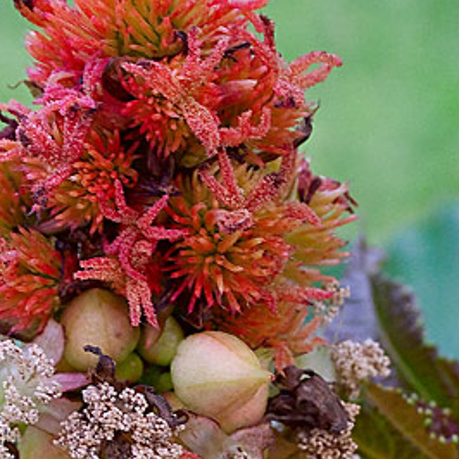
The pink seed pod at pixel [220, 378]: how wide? 11mm
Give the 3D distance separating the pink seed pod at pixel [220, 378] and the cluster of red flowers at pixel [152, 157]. 30mm
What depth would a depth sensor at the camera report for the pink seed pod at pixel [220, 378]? 268mm
